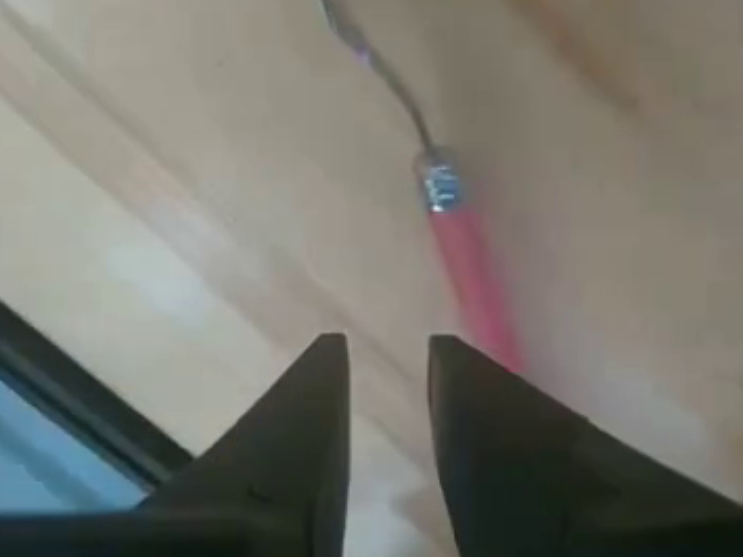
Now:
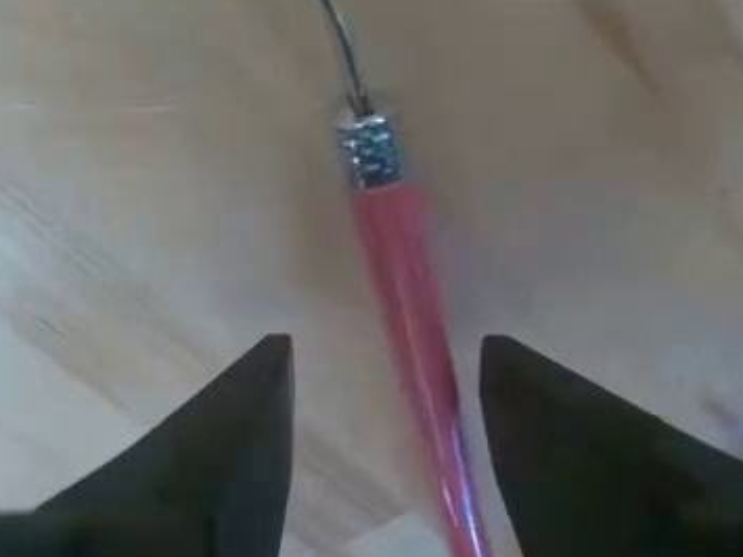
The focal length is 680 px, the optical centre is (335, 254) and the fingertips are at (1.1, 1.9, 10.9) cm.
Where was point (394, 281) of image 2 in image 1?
[467, 273]
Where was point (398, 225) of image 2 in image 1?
[462, 235]
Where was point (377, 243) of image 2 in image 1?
[452, 247]
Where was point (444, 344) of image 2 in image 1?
[511, 317]
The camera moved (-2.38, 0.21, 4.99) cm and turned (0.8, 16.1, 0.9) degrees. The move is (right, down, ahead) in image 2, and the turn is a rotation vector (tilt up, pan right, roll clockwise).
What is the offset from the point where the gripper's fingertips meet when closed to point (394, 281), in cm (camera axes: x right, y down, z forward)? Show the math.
Match in image 1: (467, 273)
Lens distortion: small
Without the rotation = (467, 273) rotated by (-0.8, -16.1, -0.9) degrees = (275, 282)
Disparity in x = 275 - 394 = -119 px
Pixels from centre = 275 - 335 = -60 px
Depth = (focal length * move right - pixels from centre * move ahead) / disparity = (680 * (-2.38) - (-60) * 4.99) / (-119) = (-1618.4 - (-299.4)) / (-119) = -1319 / (-119) = 11.1 cm
Right of the camera = (x - centre x) * depth / focal length = (394 - 335) * 11.1 / 680 = 1.0 cm
Down from the camera = (y - centre y) * depth / focal length = (281 - 254) * 11.1 / 680 = 0.4 cm
From the fingertips = (right, down, depth) - fingertips = (1.0, 0.4, 11.1) - (1.1, 1.9, 10.9) = (-0.1, -1.5, 0.2) cm
Would closing now pinch that exact spot? maybe
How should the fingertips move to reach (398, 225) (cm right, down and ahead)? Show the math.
Match in image 1: (462, 235)
Lens distortion: small
Without the rotation = (462, 235) rotated by (-0.8, -16.1, -0.9) degrees = (269, 244)
Disparity in x = 269 - 398 = -129 px
Pixels from centre = 269 - 335 = -66 px
Depth = (focal length * move right - pixels from centre * move ahead) / disparity = (680 * (-2.38) - (-66) * 4.99) / (-129) = (-1618.4 - (-329.34)) / (-129) = -1289.06 / (-129) = 10.0 cm
Right of the camera = (x - centre x) * depth / focal length = (398 - 335) * 10.0 / 680 = 0.9 cm
Down from the camera = (y - centre y) * depth / focal length = (225 - 254) * 10.0 / 680 = -0.4 cm
From the fingertips = (right, down, depth) - fingertips = (0.9, -0.4, 10.0) - (1.1, 1.9, 10.9) = (-0.2, -2.3, -0.9) cm
Would closing now pinch that exact spot? no
